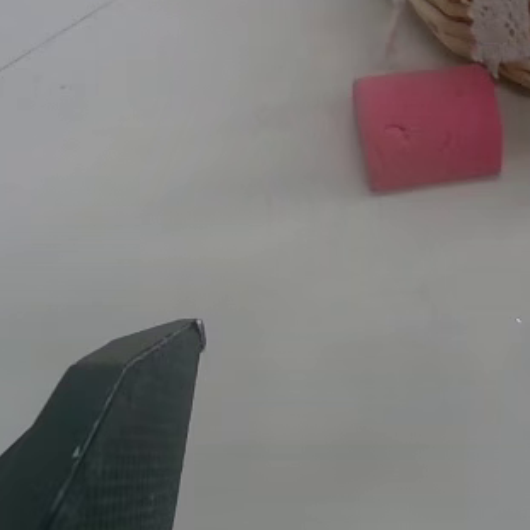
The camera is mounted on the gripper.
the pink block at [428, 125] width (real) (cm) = 4.8
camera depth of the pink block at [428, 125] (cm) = 23.4
